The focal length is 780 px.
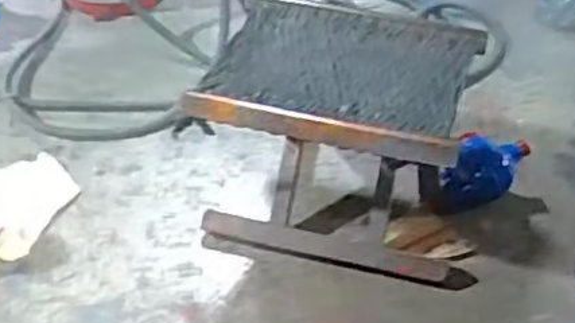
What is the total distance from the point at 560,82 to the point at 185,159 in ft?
2.123

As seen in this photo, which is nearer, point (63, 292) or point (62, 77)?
point (63, 292)

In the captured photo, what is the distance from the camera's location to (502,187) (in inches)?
43.56

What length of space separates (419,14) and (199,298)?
741 mm

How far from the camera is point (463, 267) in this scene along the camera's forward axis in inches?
41.56

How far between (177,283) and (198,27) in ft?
1.862

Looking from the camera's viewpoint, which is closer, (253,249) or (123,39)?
(253,249)

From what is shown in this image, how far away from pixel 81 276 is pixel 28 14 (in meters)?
0.645

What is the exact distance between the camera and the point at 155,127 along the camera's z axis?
1.249 m

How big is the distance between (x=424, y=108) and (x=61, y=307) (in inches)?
20.41

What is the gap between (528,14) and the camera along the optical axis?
4.728 feet

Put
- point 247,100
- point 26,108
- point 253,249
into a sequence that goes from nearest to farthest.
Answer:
point 247,100
point 253,249
point 26,108

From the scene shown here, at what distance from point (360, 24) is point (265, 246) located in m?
0.330

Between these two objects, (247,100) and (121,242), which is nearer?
(247,100)

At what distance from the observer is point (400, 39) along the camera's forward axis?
1.041 meters

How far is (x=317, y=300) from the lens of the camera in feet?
3.299

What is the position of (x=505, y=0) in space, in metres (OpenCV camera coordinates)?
(0.421, -0.311, 1.480)

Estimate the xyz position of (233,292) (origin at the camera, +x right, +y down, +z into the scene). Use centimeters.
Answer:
(-6.9, 17.0, 102.1)

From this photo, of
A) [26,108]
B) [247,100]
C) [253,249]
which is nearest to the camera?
[247,100]

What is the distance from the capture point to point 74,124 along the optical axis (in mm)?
1279

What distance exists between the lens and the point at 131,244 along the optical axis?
1087 millimetres

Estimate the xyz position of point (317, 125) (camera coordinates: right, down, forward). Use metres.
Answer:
(0.035, -0.042, 0.911)

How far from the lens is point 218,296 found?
1019 millimetres
